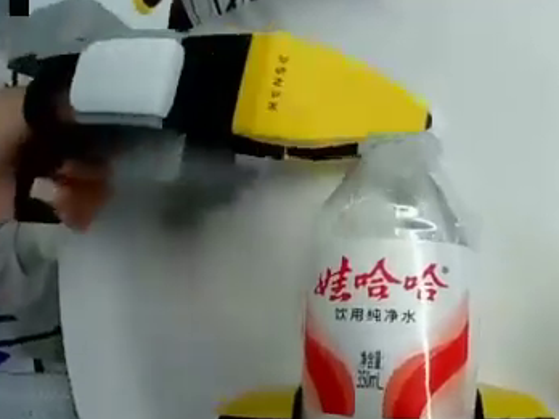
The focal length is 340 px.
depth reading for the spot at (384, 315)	3 inches.
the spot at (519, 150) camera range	6 inches.
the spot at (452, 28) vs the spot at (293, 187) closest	The spot at (293, 187).
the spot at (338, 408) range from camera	3 inches.
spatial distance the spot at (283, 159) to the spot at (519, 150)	5 inches.
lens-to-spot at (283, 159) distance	7 inches.
